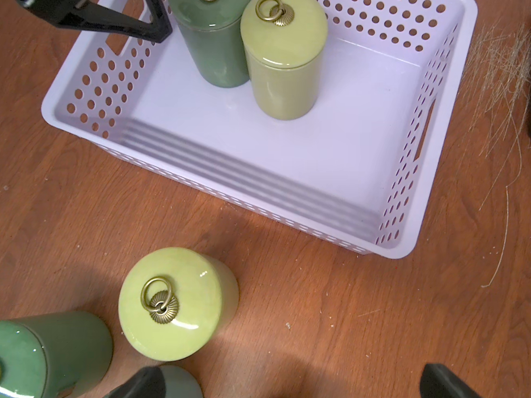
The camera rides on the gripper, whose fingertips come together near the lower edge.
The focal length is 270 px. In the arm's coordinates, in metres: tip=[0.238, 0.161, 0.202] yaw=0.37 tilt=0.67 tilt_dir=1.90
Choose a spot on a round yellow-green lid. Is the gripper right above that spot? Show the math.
Round yellow-green lid: pixel (284, 46)
Going straight down, the gripper lands at: (289, 321)
Error right in the image: about -0.008 m
Error up in the image: about 0.225 m
Image right, in the arm's axes = (cos(yaw), sin(yaw)) = (cos(0.37), sin(0.37)) = (0.932, 0.362)
Image up, in the arm's axes = (-sin(yaw), cos(yaw)) = (-0.362, 0.932)
Move = error right * image right + error up * image up = -0.008 * (0.932, 0.362) + 0.225 * (-0.362, 0.932) = (-0.089, 0.207) m
New position = tip + move = (0.238, 0.161) + (-0.089, 0.207) = (0.149, 0.368) m
Length of the move = sqrt((-0.089)^2 + 0.207^2) = 0.225 m
Lined up (within 0.02 m)? 0.225 >= 0.02, so no
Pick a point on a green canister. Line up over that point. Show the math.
Green canister: pixel (17, 367)
Going straight down, the gripper lands at: (289, 321)
Error right in the image: about -0.190 m
Error up in the image: about -0.022 m
Image right, in the arm's axes = (cos(yaw), sin(yaw)) = (cos(0.37), sin(0.37)) = (0.932, 0.362)
Image up, in the arm's axes = (-sin(yaw), cos(yaw)) = (-0.362, 0.932)
Move = error right * image right + error up * image up = -0.190 * (0.932, 0.362) + (-0.022) * (-0.362, 0.932) = (-0.169, -0.089) m
New position = tip + move = (0.238, 0.161) + (-0.169, -0.089) = (0.069, 0.072) m
Length of the move = sqrt((-0.169)^2 + (-0.089)^2) = 0.191 m
Lined up before moving (within 0.02 m)? 0.191 >= 0.02, so no
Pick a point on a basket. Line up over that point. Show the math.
Basket: pixel (335, 173)
Going straight down, the gripper lands at: (289, 321)
Error right in the image: about 0.051 m
Error up in the image: about 0.153 m
Image right, in the arm's axes = (cos(yaw), sin(yaw)) = (cos(0.37), sin(0.37)) = (0.932, 0.362)
Image up, in the arm's axes = (-sin(yaw), cos(yaw)) = (-0.362, 0.932)
Move = error right * image right + error up * image up = 0.051 * (0.932, 0.362) + 0.153 * (-0.362, 0.932) = (-0.008, 0.161) m
New position = tip + move = (0.238, 0.161) + (-0.008, 0.161) = (0.230, 0.322) m
Length of the move = sqrt((-0.008)^2 + 0.161^2) = 0.161 m
Lined up before moving (within 0.02 m)? 0.161 >= 0.02, so no
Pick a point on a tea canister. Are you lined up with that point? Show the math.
Tea canister: pixel (179, 297)
Going straight down, the gripper lands at: (289, 321)
Error right in the image: about -0.081 m
Error up in the image: about 0.024 m
Image right, in the arm's axes = (cos(yaw), sin(yaw)) = (cos(0.37), sin(0.37)) = (0.932, 0.362)
Image up, in the arm's axes = (-sin(yaw), cos(yaw)) = (-0.362, 0.932)
Move = error right * image right + error up * image up = -0.081 * (0.932, 0.362) + 0.024 * (-0.362, 0.932) = (-0.084, -0.007) m
New position = tip + move = (0.238, 0.161) + (-0.084, -0.007) = (0.154, 0.154) m
Length of the move = sqrt((-0.084)^2 + (-0.007)^2) = 0.084 m
Lined up (within 0.02 m)? 0.084 >= 0.02, so no
